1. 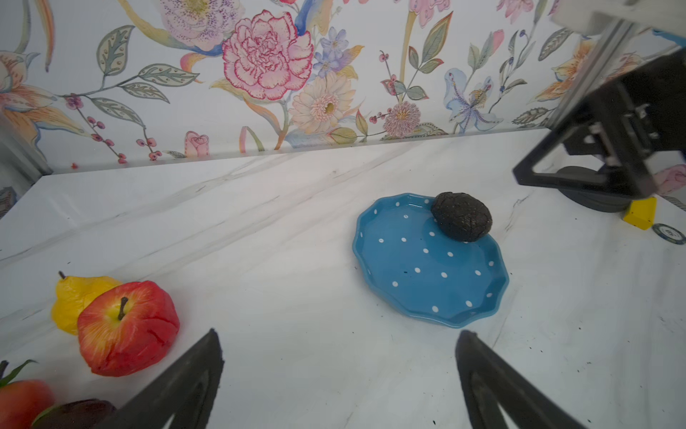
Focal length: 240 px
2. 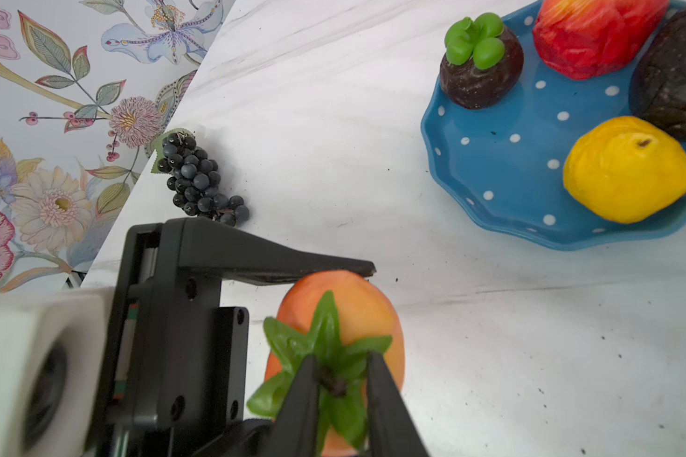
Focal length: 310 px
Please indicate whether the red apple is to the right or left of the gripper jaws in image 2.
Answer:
right
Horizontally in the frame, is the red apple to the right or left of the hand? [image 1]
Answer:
left
